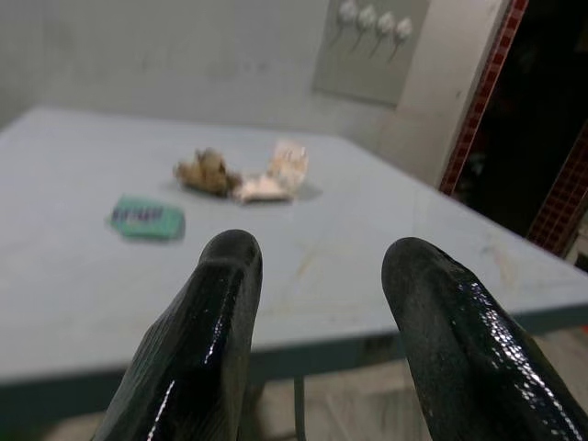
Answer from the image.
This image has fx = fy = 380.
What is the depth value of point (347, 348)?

Around 0.307m.

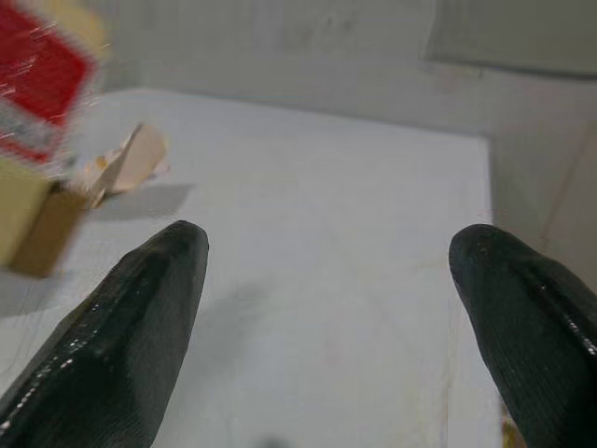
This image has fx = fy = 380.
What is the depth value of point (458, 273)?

Around 0.098m.

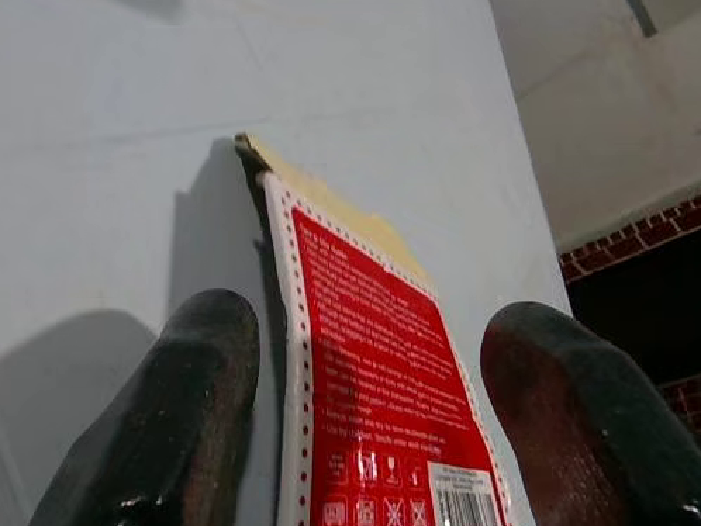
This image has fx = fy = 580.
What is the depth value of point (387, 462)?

Around 0.117m.

